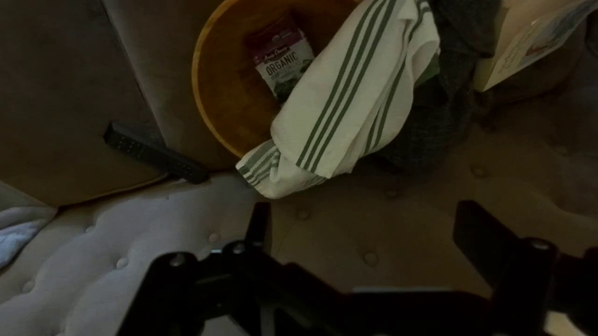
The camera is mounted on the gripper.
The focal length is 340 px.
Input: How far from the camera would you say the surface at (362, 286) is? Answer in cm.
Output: The surface at (362, 286) lies at roughly 49.6cm from the camera.
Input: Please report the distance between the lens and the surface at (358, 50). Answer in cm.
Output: The surface at (358, 50) has a depth from the camera of 38.9cm.
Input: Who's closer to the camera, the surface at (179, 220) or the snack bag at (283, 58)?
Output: Measured from the camera, the closer of the surface at (179, 220) and the snack bag at (283, 58) is the snack bag at (283, 58).
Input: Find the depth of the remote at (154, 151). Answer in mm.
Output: From the lens, the remote at (154, 151) is about 623mm away.
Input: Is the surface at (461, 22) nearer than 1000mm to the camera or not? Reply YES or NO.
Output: YES.
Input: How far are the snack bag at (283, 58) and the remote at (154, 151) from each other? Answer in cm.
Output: A string stretched from the snack bag at (283, 58) to the remote at (154, 151) would measure 29.4cm.
